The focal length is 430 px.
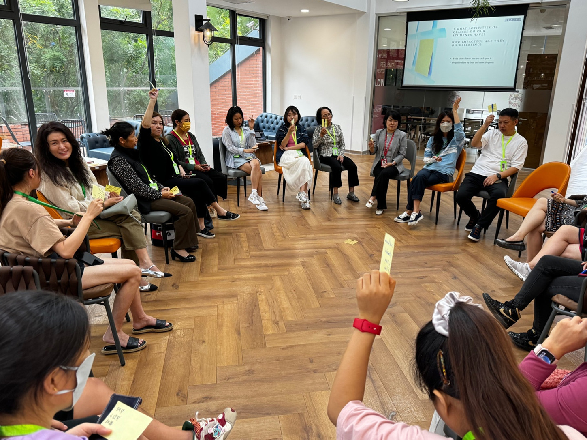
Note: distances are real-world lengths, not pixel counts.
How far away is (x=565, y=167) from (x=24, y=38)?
7.60m

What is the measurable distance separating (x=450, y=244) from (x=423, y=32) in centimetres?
579

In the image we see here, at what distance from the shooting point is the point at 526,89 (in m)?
7.69

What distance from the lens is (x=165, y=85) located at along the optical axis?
28.3 ft

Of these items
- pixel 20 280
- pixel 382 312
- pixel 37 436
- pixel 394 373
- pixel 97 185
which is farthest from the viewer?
pixel 97 185

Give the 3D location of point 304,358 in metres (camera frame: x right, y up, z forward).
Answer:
(0.07, -0.83, 2.59)

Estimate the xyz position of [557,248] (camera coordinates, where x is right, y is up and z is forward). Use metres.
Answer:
(1.90, -0.20, 3.04)

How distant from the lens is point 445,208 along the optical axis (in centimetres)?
579

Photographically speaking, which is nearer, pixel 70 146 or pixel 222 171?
pixel 70 146

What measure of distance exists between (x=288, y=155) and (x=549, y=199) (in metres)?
3.26

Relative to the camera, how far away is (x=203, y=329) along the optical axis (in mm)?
2879

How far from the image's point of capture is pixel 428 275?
374 centimetres

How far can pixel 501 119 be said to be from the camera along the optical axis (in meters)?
4.65

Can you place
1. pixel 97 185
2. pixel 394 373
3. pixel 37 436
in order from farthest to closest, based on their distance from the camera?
pixel 97 185 > pixel 394 373 > pixel 37 436

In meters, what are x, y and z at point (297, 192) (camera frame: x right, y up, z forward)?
(0.05, 0.40, 6.26)

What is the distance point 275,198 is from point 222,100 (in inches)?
192

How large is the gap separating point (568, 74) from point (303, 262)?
6.25 metres

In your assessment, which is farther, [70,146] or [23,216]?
[70,146]

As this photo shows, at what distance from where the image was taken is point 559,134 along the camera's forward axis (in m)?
7.41

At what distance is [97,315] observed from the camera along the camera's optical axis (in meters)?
3.05

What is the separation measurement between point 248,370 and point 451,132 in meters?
3.94

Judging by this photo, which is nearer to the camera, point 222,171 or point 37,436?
point 37,436

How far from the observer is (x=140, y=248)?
133 inches
